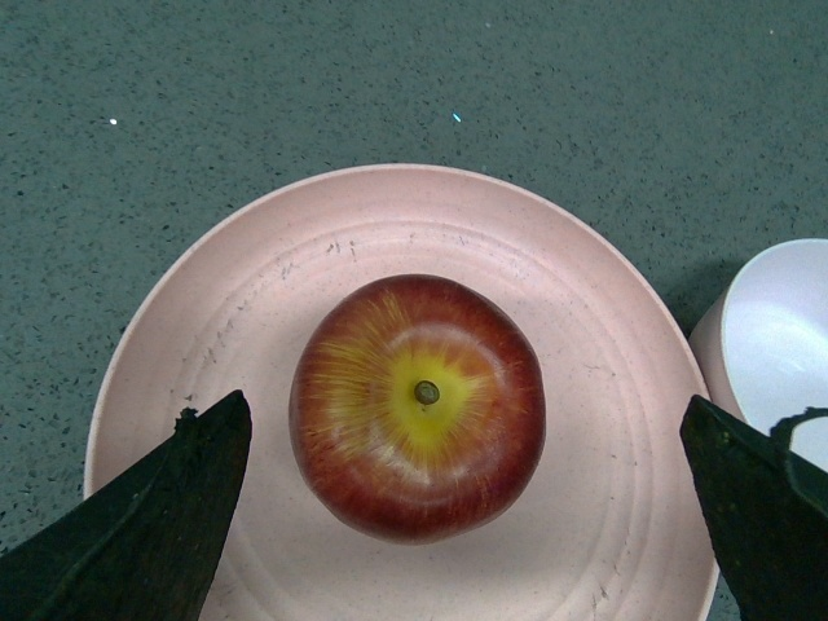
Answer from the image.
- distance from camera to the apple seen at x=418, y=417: 13.8 centimetres
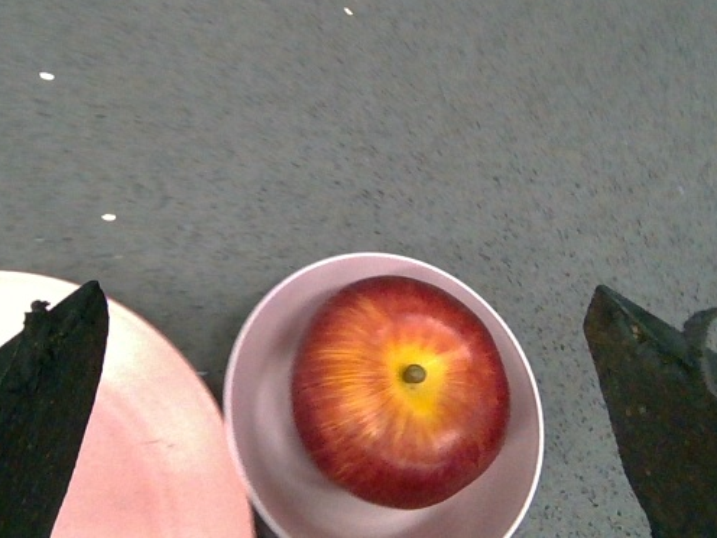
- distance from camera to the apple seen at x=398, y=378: 19.3 centimetres
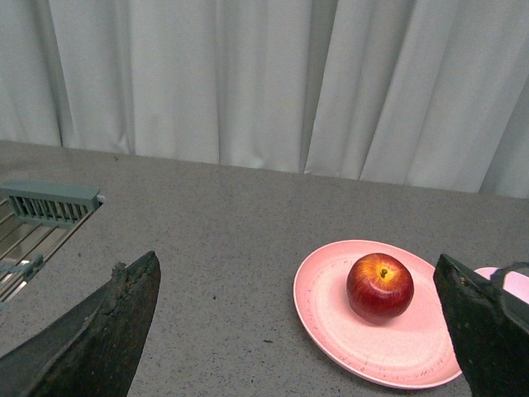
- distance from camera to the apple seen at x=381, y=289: 38.6 centimetres
